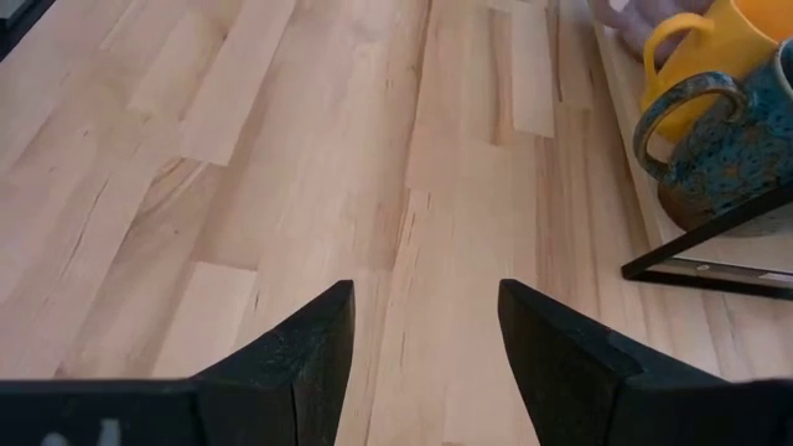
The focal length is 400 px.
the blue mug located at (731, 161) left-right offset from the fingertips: right 19 cm
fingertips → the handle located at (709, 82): 22 cm
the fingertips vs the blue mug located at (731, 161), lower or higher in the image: lower
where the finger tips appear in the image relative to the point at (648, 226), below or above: below
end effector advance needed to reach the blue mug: 14 cm
